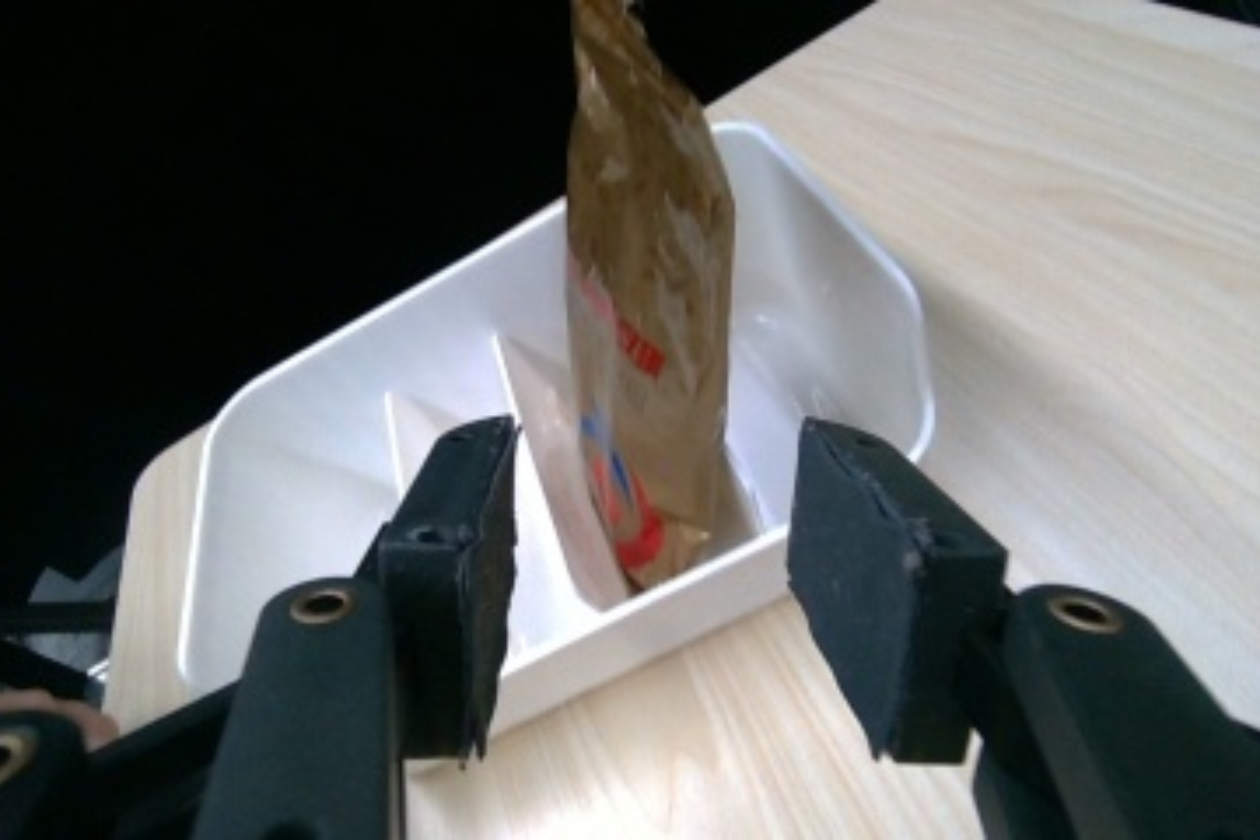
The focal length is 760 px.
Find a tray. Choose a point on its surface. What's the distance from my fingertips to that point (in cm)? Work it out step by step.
Where the fingertips would meet: at (639, 478), depth ≈ 11.2 cm
Tray: at (449, 358), depth ≈ 31.1 cm
Ahead = object depth - fingertip depth = 31.1 - 11.2 = 19.9 cm
Right of the fingertips ≈ -6.1 cm
Down from the fingertips ≈ -3.4 cm
Total distance = √(ahead² + right² + down²) = √(19.9² + (-6.1)² + (-3.4)²) = 21.1 cm
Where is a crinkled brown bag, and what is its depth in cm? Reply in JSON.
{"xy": [649, 208], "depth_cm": 18.7}
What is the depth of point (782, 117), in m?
0.422
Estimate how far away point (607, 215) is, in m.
0.205
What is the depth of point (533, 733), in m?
0.264
